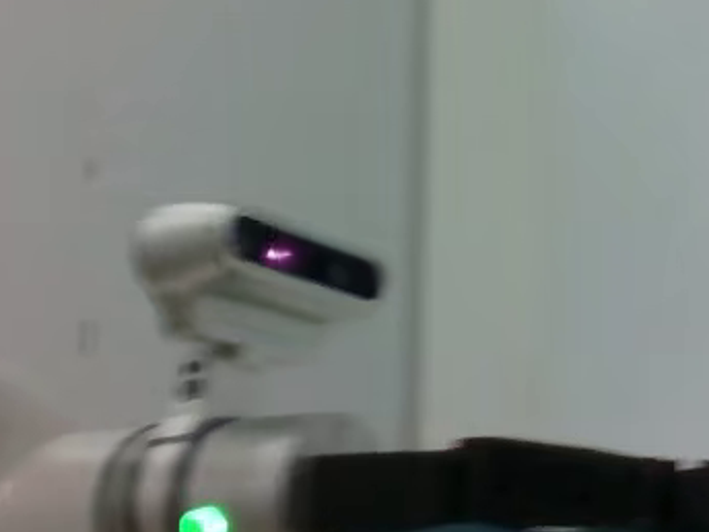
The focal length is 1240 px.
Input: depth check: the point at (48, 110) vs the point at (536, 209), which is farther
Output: The point at (48, 110) is more distant.
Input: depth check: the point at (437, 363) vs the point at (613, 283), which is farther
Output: The point at (437, 363) is more distant.
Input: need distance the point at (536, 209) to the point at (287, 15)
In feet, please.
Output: 1.7 ft
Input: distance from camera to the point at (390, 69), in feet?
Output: It's 5.0 ft away.
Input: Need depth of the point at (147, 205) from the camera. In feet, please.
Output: About 4.8 ft.
